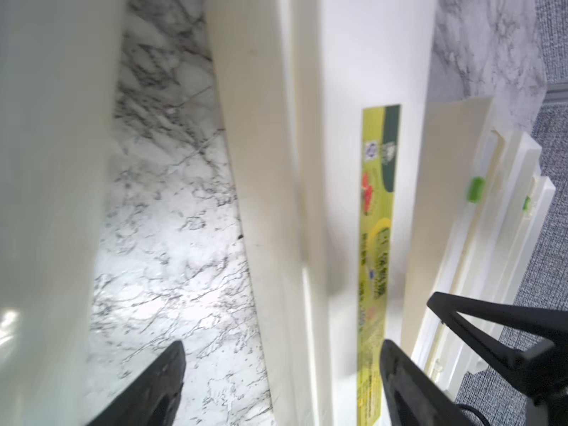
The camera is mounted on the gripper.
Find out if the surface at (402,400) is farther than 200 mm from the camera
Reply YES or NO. NO.
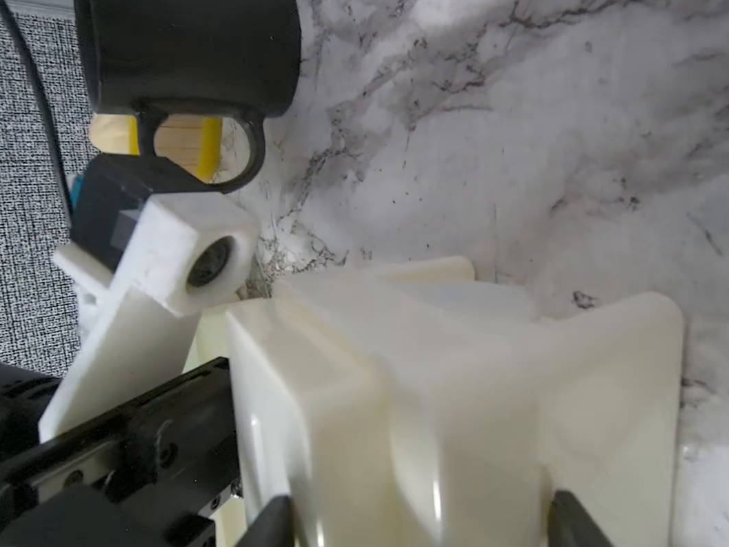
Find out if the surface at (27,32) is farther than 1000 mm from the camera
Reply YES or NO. NO.
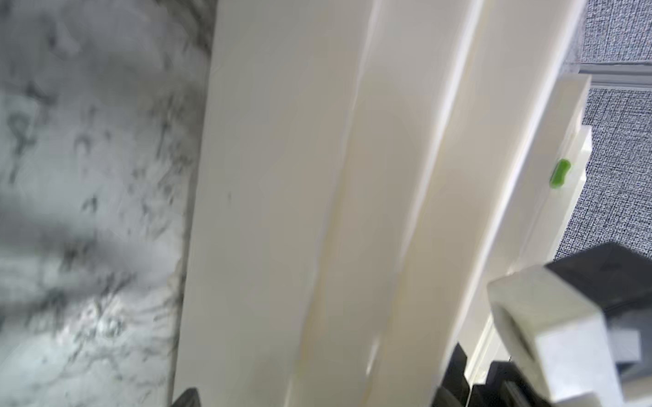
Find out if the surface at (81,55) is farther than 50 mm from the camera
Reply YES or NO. YES.
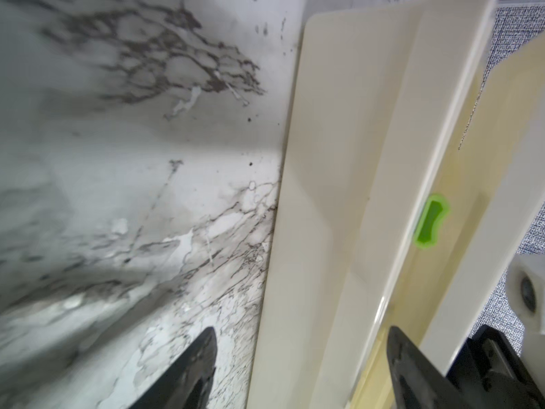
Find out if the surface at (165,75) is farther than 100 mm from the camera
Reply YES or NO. NO.
